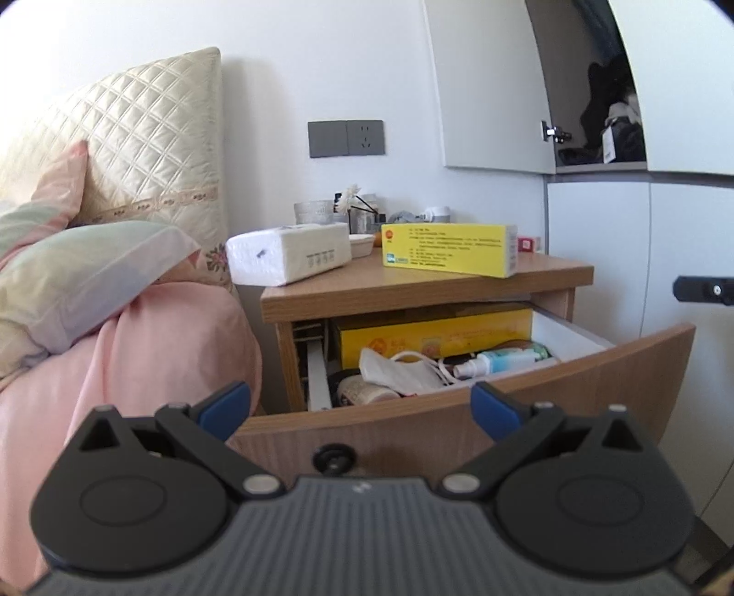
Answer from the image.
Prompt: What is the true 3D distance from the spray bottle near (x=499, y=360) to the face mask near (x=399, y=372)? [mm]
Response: 130 mm

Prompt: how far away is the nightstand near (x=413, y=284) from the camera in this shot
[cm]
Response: 33.0 cm

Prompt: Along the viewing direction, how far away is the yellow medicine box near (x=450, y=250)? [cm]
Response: 35.7 cm

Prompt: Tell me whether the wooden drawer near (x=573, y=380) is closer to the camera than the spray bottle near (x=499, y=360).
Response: Yep

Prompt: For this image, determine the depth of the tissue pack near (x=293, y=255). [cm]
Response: 35.1 cm

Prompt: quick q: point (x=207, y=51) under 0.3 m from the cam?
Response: Nope

